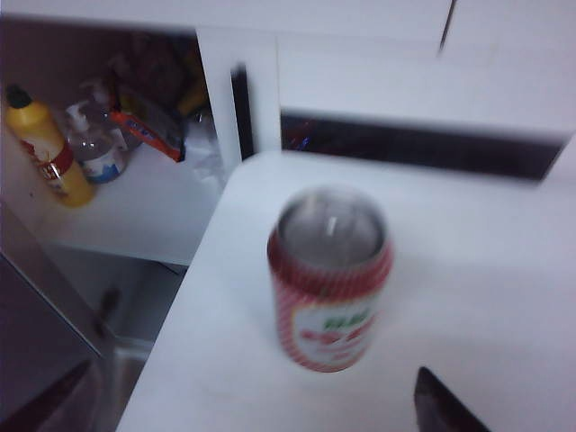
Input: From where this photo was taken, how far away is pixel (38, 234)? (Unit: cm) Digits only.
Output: 70.3
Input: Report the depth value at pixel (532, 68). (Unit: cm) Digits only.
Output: 30.5
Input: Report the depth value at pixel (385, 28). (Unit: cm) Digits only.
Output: 30.4
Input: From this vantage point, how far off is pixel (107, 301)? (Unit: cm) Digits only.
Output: 94.1
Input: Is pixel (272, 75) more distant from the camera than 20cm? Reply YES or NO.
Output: YES.
